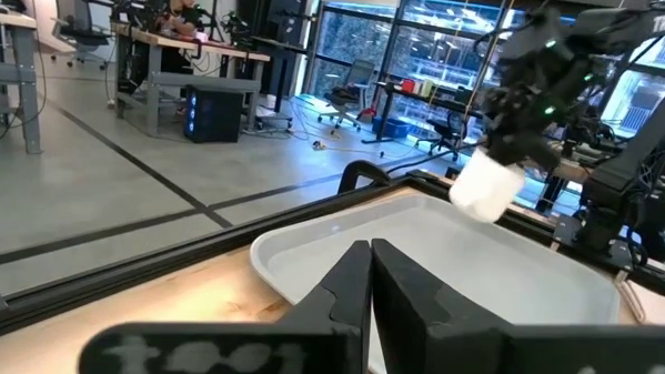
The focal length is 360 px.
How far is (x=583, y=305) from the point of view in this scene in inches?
18.78

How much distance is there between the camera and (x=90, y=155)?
9.328 feet

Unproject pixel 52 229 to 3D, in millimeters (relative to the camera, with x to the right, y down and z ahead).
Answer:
(-1462, 221, 1893)

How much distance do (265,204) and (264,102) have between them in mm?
2566

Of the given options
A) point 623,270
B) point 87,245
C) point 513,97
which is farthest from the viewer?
point 87,245

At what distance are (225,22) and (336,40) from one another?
2.026 metres

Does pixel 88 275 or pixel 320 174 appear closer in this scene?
pixel 88 275

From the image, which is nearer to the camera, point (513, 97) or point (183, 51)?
point (513, 97)

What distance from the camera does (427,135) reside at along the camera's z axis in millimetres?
4435

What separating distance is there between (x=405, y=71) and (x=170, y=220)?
12.054ft

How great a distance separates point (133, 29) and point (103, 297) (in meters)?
3.701

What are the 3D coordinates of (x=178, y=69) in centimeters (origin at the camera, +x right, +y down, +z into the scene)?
(-158.2, -120.7, 373.2)

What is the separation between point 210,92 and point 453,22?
3.006 m

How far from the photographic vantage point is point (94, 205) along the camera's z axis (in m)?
2.200

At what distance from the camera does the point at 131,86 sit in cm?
382.1

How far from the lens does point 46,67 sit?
15.403ft

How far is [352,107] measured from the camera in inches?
200.58

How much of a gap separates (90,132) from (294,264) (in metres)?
3.629

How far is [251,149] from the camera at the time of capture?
3.825m

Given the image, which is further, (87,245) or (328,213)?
(87,245)

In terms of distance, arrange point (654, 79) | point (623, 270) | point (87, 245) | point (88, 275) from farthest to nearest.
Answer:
point (654, 79) > point (87, 245) > point (623, 270) > point (88, 275)

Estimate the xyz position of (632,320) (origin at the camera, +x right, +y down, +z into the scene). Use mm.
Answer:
(409, 182, 472)

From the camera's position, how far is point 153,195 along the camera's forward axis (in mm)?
2463
